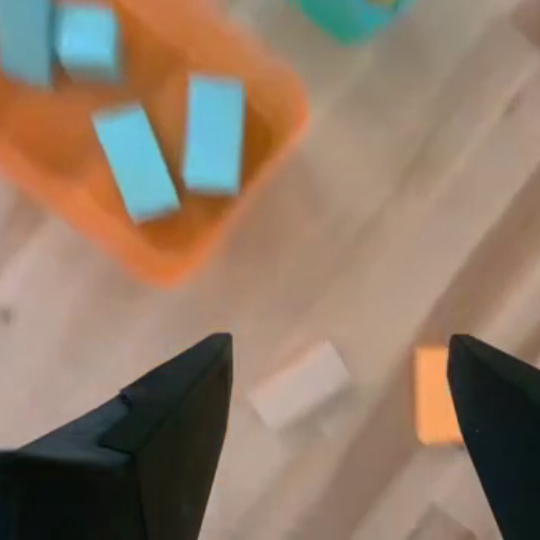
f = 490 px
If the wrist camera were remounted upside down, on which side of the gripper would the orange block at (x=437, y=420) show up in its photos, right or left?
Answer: Left.
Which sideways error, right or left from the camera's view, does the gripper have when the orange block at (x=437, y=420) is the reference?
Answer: Left.
